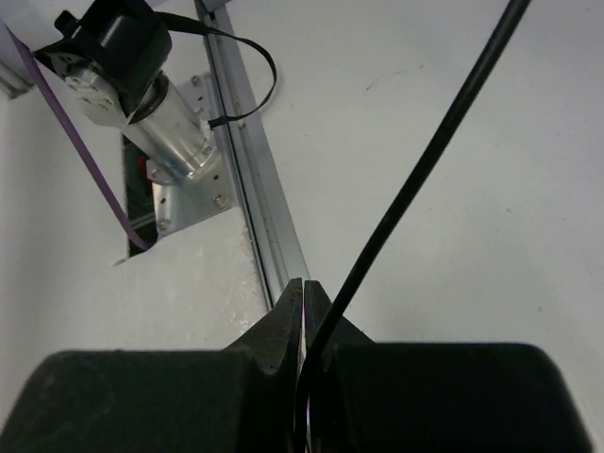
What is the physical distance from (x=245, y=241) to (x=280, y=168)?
8.0 cm

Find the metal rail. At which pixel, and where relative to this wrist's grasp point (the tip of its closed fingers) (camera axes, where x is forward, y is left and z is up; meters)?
(250,189), offset (0.209, 0.052, 0.062)

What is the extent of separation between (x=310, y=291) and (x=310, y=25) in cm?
40.7

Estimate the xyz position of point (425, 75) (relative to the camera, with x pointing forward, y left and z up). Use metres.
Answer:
(0.357, -0.115, 0.148)

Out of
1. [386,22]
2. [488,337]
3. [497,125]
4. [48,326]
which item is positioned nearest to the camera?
[488,337]

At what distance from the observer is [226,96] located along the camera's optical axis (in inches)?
16.69

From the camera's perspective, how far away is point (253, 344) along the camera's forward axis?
8.3 cm

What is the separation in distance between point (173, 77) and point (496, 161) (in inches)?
15.18

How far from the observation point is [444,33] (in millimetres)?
373

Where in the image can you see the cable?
(425, 159)

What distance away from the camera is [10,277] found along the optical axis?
15.55 inches

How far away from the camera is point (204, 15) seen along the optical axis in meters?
0.505

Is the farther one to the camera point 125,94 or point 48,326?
point 48,326

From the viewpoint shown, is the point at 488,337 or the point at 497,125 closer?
the point at 488,337

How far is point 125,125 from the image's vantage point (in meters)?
0.312

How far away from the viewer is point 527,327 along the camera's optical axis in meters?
0.242

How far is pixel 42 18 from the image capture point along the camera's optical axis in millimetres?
233

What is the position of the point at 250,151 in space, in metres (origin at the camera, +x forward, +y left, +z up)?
(0.379, 0.057, 0.079)

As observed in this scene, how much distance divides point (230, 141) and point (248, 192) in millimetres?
74
